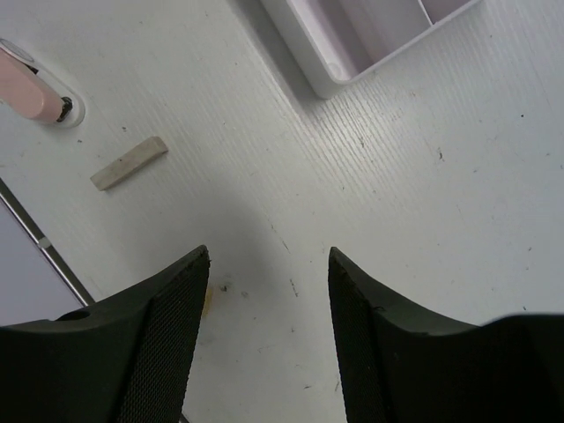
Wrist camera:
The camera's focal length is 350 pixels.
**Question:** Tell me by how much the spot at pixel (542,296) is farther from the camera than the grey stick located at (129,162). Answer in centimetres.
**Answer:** The distance from the camera to the spot at pixel (542,296) minus the distance to the grey stick located at (129,162) comes out to 4.7 cm.

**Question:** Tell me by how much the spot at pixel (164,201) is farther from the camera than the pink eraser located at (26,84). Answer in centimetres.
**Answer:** The distance from the camera to the spot at pixel (164,201) minus the distance to the pink eraser located at (26,84) comes out to 5.4 cm.

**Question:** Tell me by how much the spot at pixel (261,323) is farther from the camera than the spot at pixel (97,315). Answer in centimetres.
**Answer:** The distance from the camera to the spot at pixel (261,323) minus the distance to the spot at pixel (97,315) comes out to 21.0 cm.

